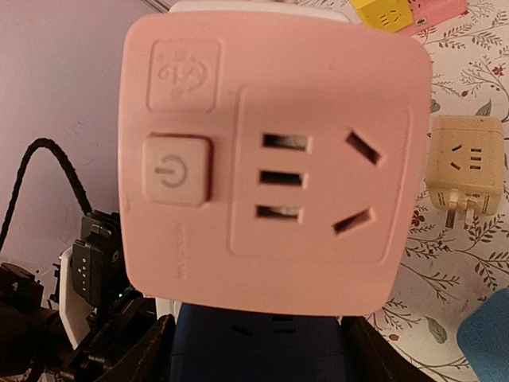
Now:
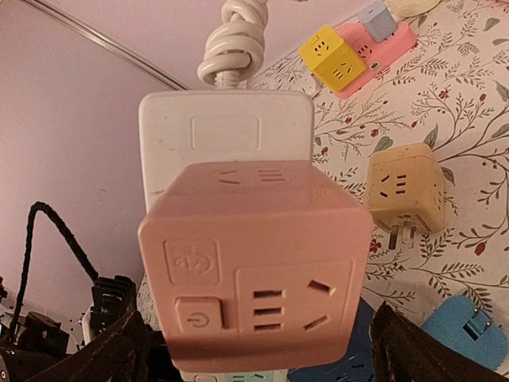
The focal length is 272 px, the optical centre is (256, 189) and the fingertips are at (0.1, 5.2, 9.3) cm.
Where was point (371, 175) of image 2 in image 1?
[439, 140]
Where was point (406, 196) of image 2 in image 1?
[482, 173]
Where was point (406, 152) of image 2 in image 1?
[480, 123]
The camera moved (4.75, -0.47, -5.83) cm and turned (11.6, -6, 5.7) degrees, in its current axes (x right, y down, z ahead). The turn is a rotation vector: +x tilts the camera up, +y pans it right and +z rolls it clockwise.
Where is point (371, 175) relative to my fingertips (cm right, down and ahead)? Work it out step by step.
Match in image 1: (439, 140)
Lens distortion: too large to triangulate
Estimated depth ≈ 20.7 cm
Right of the camera ≈ 9.4 cm
Down from the camera ≈ -1.1 cm
Offset = (right, down, depth) − fingertips = (9.4, -1.1, 20.7) − (0.1, 5.2, 9.3) = (9.3, -6.3, 11.4) cm
Would the fingertips close on that exact spot? no
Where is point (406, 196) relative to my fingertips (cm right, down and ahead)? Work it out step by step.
Match in image 1: (482, 173)
Lens distortion: too large to triangulate
Estimated depth ≈ 17.3 cm
Right of the camera ≈ 10.7 cm
Down from the camera ≈ 0.5 cm
Offset = (right, down, depth) − fingertips = (10.7, 0.5, 17.3) − (0.1, 5.2, 9.3) = (10.6, -4.7, 8.0) cm
Would the fingertips close on that exact spot? no
